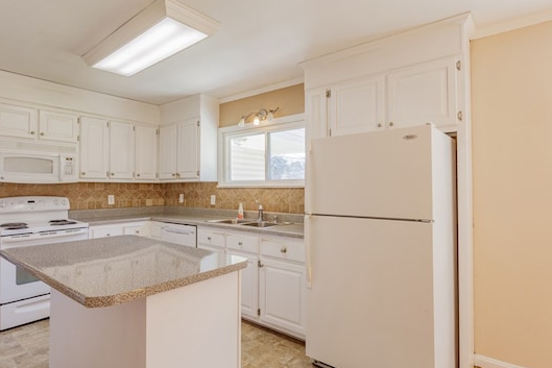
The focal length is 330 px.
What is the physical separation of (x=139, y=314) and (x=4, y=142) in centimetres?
286

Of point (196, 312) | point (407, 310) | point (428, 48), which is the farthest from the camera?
point (428, 48)

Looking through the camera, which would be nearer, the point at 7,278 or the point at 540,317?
the point at 540,317

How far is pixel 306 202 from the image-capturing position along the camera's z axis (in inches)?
96.6

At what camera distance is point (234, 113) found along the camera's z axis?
3.98 metres

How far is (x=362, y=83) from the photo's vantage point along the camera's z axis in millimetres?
2589

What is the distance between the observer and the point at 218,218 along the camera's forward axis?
158 inches

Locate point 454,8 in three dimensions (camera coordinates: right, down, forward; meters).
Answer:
(1.11, -1.10, 2.13)

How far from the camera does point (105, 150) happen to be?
150 inches

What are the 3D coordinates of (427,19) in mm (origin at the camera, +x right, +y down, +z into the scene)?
(991, -1088, 2236)

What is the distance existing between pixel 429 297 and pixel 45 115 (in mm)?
3811

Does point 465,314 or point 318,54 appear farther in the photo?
point 318,54

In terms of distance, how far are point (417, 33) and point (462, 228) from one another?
1.38m

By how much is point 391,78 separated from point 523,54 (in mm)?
828

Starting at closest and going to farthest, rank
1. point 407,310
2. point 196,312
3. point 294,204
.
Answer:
point 196,312 → point 407,310 → point 294,204

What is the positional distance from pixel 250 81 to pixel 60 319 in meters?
2.69

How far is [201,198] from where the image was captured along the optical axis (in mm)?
4309

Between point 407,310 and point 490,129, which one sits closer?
point 407,310

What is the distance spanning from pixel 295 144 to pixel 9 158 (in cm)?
286

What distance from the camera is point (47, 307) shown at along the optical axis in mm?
3007

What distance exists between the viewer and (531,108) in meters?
2.30

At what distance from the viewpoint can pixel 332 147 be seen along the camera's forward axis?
228 centimetres

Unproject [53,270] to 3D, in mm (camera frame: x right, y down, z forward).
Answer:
(-961, 374, 1344)
